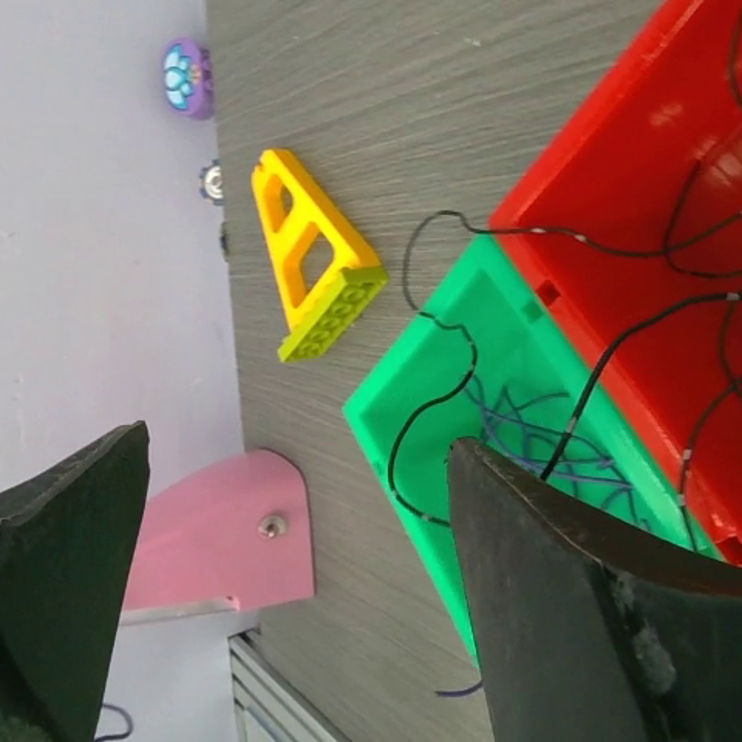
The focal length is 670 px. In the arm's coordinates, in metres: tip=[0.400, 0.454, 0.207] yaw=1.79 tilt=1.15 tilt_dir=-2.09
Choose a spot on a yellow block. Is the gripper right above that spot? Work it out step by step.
Yellow block: at (302, 220)
Going straight down, the gripper lands at: (587, 391)
Error right in the picture ≈ -0.260 m
Error up in the picture ≈ 0.051 m
Picture right, in the arm's axes = (cos(yaw), sin(yaw)) = (cos(1.79), sin(1.79)) = (-0.217, 0.976)
Picture up, in the arm's axes = (-sin(yaw), cos(yaw)) = (-0.976, -0.217)
Move = error right × picture right + error up × picture up = -0.260 × (-0.217, 0.976) + 0.051 × (-0.976, -0.217) = (0.007, -0.265) m
Goal = tip + move = (0.400, 0.454) + (0.007, -0.265) = (0.407, 0.189) m
Distance to move = √(0.007² + (-0.265)²) = 0.265 m
Lined up (within 0.02 m)? 0.265 ≥ 0.02, so no
